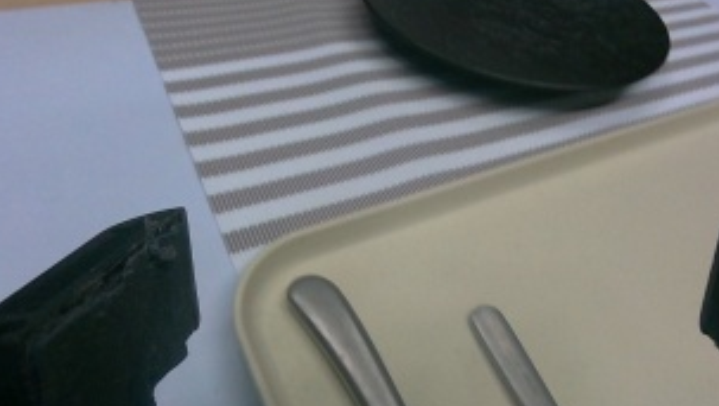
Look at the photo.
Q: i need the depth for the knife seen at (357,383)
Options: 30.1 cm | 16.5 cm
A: 16.5 cm
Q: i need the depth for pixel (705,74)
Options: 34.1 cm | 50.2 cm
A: 34.1 cm
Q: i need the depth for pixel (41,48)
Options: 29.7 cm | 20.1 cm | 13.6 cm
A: 29.7 cm
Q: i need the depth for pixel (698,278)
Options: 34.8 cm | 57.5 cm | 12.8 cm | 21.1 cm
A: 21.1 cm
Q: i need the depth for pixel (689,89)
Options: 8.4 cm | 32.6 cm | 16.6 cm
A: 32.6 cm
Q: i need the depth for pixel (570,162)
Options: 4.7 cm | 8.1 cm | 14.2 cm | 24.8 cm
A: 24.8 cm
